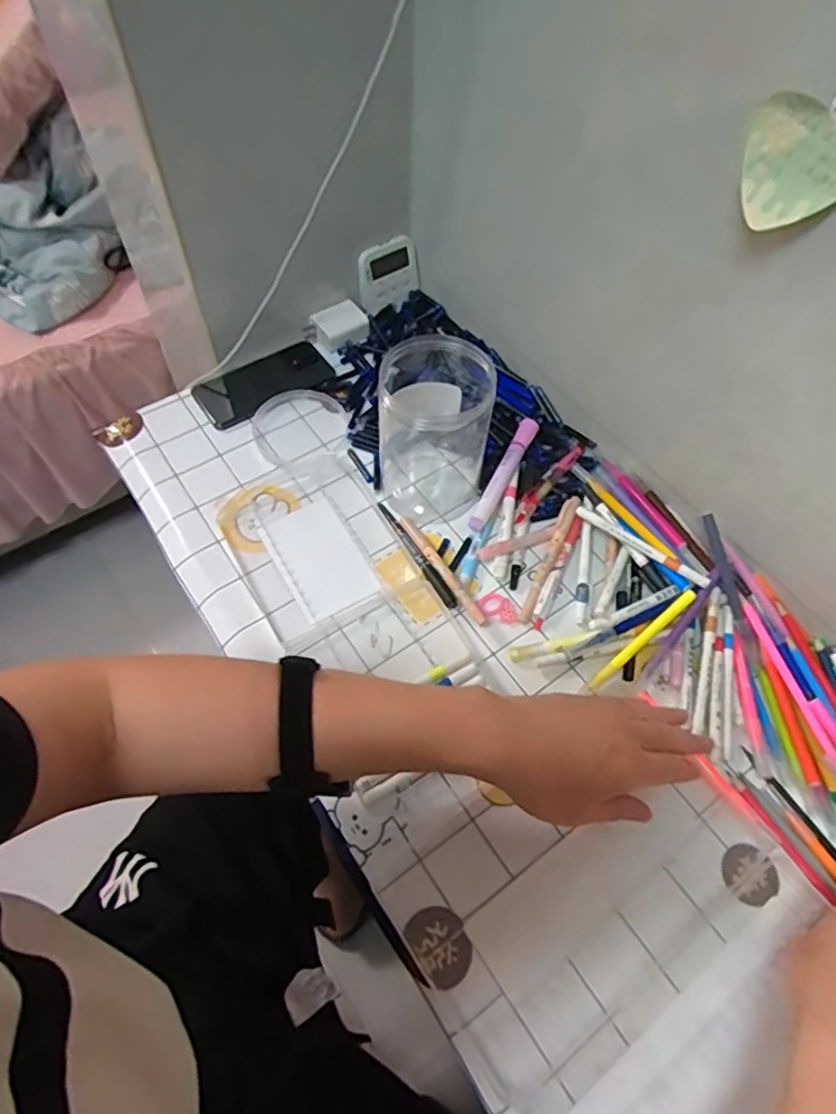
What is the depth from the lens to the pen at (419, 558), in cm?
58.4
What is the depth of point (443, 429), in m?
0.526
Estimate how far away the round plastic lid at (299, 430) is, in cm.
66.6
